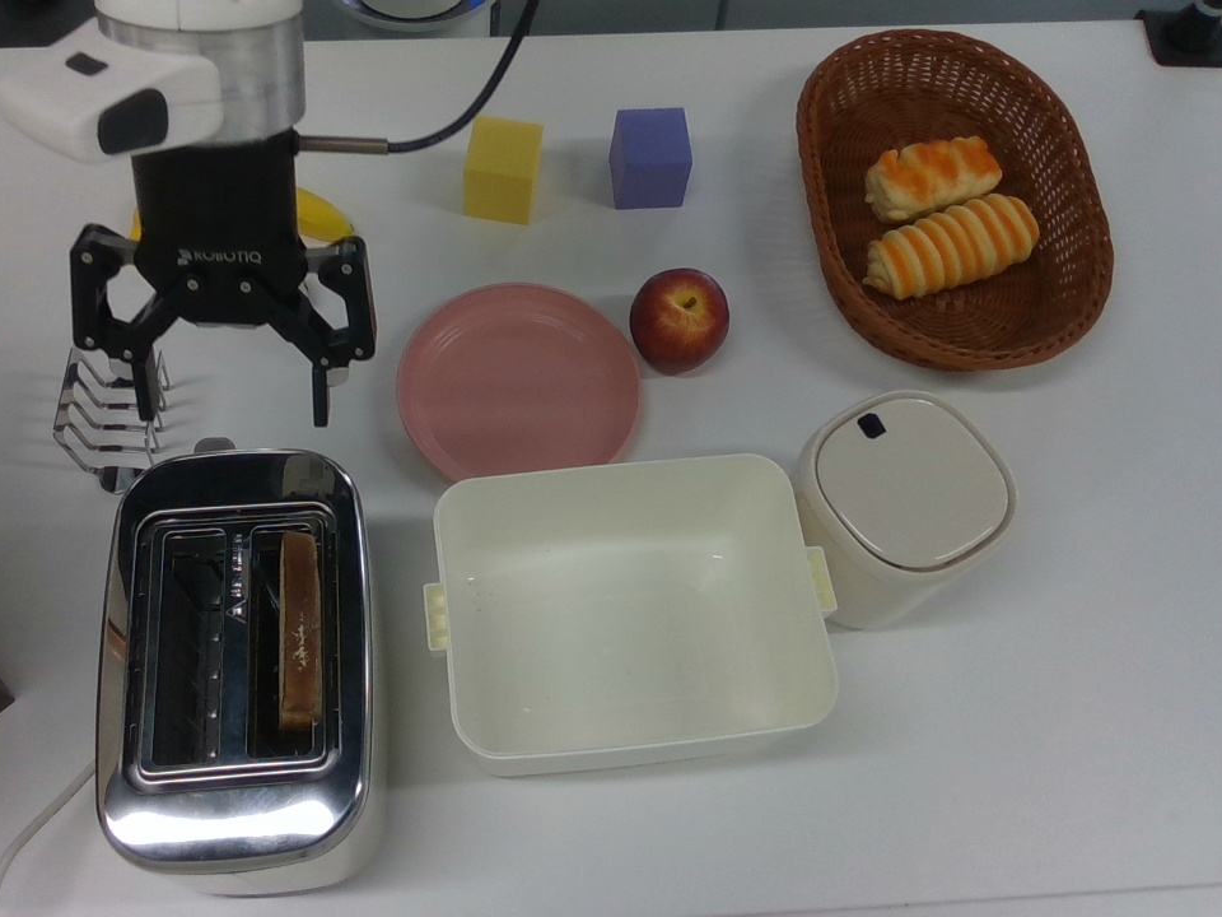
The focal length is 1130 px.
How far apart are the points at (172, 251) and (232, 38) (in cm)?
12.2
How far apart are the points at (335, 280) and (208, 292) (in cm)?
6.3
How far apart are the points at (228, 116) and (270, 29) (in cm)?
4.0
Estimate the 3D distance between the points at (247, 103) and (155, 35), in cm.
4.5
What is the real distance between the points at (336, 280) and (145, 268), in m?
0.093
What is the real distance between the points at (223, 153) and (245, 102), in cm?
3.2
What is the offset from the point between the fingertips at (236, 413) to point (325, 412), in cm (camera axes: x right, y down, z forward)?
5.0, 0.0, -0.6
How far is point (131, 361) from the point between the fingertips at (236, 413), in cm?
6.3
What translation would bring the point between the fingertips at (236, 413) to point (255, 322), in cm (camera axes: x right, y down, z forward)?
2.0, -4.4, -4.4
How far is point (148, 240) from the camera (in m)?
0.550
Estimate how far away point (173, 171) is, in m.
0.502
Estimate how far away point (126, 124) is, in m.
0.458
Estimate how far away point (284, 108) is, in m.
0.501
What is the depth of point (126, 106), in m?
0.453
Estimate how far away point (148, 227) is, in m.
0.530
